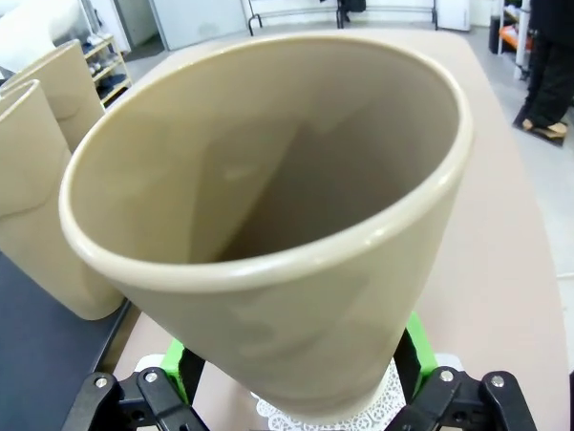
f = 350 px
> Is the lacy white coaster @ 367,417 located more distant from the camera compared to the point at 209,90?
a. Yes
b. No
a
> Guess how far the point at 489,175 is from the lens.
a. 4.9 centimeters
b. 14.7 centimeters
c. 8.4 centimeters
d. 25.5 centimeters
d
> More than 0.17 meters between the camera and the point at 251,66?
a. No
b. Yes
a
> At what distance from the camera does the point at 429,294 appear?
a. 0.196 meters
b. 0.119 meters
a
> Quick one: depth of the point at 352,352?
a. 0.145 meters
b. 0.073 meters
b
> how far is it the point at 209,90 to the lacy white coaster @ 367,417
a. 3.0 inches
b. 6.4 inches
b
